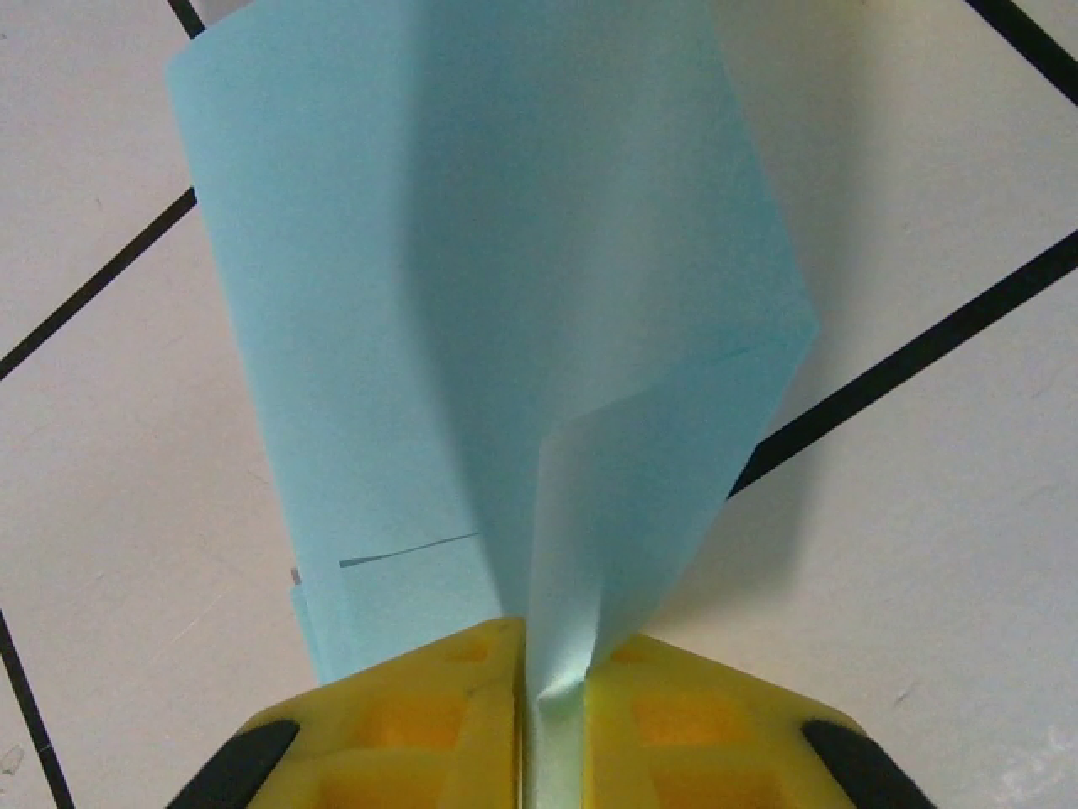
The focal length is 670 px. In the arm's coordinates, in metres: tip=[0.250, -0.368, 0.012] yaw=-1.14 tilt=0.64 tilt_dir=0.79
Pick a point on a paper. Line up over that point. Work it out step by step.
Paper: at (526, 327)
Spot straight below the gripper: (555, 642)
Offset right in the image: about -0.003 m
Offset up in the image: about 0.048 m
Image right, in the arm's axes = (cos(yaw), sin(yaw)) = (cos(-1.14), sin(-1.14)) = (0.418, -0.909)
Image up, in the arm's axes = (-sin(yaw), cos(yaw)) = (0.909, 0.418)
Move = offset right * image right + offset up * image up = -0.003 * (0.418, -0.909) + 0.048 * (0.909, 0.418) = (0.042, 0.023) m
New position = tip + move = (0.250, -0.368) + (0.042, 0.023) = (0.292, -0.345) m
Distance to move = sqrt(0.042^2 + 0.023^2) = 0.048 m
Lined up already (within 0.02 m)? 0.048 >= 0.02, so no
